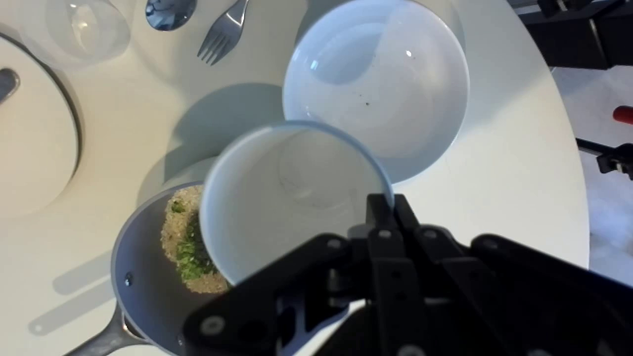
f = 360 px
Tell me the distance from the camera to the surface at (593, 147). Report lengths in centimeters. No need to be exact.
Approx. 48 cm.
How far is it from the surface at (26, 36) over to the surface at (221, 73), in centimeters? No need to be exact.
Approx. 20 cm.
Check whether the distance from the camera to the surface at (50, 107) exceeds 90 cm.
No.
